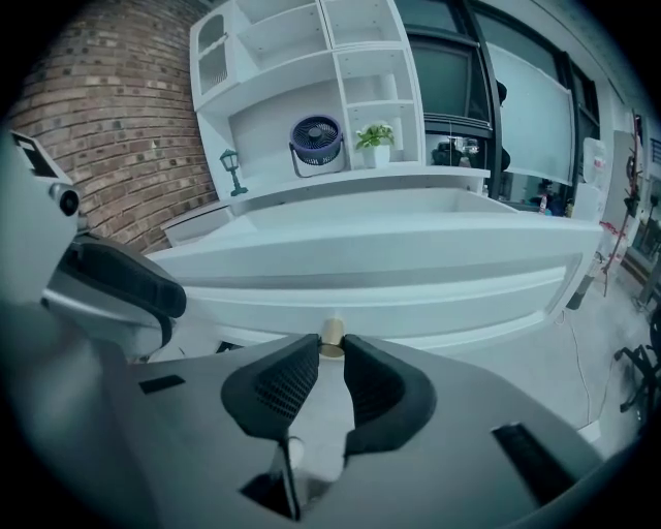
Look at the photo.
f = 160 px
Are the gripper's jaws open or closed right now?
The jaws are mostly closed, with their tips at a small tan knob.
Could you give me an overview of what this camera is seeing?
A gripper with dark fingers is at the front of an open white drawer in a white desk with shelves above it. A fan, a potted plant and a small lantern-shaped ornament stand on the desk. There is a brick wall on the left and dark-framed windows on the right.
Find the real distance, not the image one, between the small brass knob seen at (332, 331) and the spot at pixel (445, 285). Use inches.
3.8 in
Assess if the spot at pixel (228, 204) is at a larger distance from the camera than the small brass knob seen at (332, 331). Write 1 for yes and 0 for no.
1
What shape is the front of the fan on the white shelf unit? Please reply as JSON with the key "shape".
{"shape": "round"}
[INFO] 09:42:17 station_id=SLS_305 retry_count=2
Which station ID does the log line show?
The station ID in the log line is SLS_305.
What distance separates the spot at pixel (277, 203) from the camera? Use inches.
14.3 in
